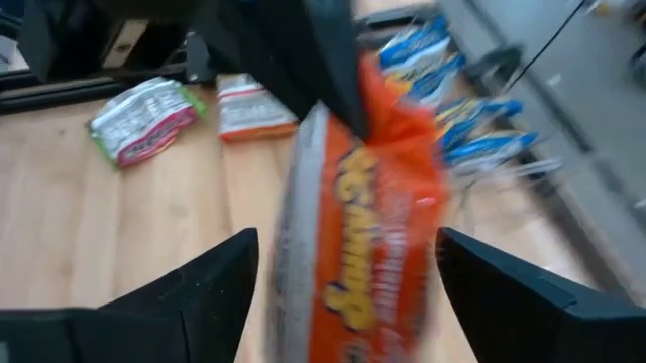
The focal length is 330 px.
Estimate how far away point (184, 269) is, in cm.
7.5
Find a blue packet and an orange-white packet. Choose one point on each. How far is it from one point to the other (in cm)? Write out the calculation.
Blue packet: pixel (508, 142), depth ≈ 33.8 cm
Orange-white packet: pixel (364, 201), depth ≈ 10.0 cm
Difference across the image ≈ 18.6 cm
Depth difference = 33.8 - 10.0 = 23.8 cm
Distance = sqrt(difference across the image^2 + depth difference^2) = sqrt(18.6^2 + 23.8^2) = 30.2 cm
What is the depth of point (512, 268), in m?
0.076
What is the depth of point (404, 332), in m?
0.102
